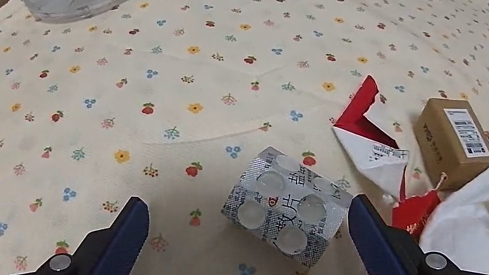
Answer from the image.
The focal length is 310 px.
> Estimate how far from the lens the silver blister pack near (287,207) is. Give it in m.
0.107 metres
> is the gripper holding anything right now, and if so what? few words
No, it doesn't appear to be
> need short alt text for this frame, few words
Blister pack and packaging on floral tablecloth
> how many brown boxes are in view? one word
One
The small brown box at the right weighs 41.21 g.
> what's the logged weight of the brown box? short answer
41.21 g
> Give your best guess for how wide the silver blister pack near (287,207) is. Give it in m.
0.043 metres
